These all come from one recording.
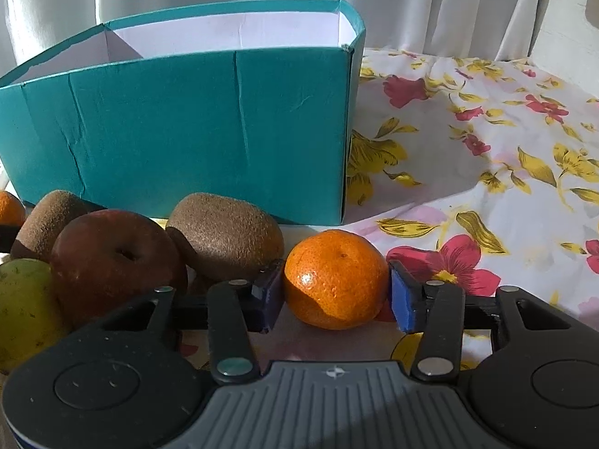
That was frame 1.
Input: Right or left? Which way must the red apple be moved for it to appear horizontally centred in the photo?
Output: right
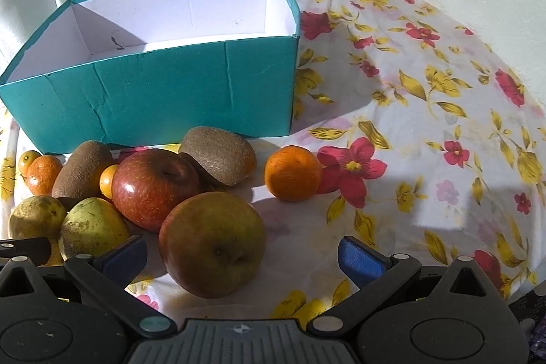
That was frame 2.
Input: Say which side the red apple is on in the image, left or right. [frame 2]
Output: left
